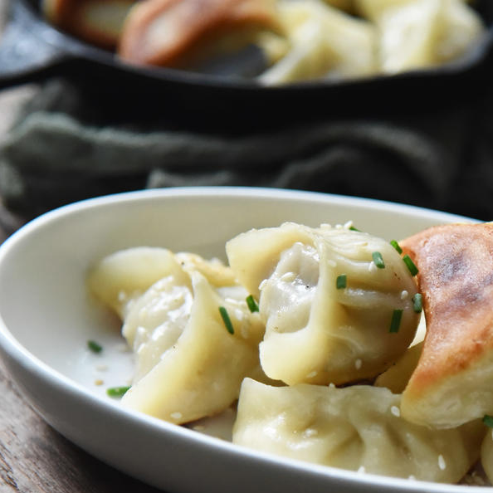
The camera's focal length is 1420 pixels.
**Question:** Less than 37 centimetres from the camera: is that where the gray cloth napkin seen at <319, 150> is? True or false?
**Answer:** false

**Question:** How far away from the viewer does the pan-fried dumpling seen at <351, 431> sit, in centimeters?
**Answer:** 41.9

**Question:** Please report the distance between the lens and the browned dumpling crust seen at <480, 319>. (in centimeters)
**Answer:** 39.9

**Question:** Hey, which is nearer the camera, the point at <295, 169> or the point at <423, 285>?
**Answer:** point at <423, 285>

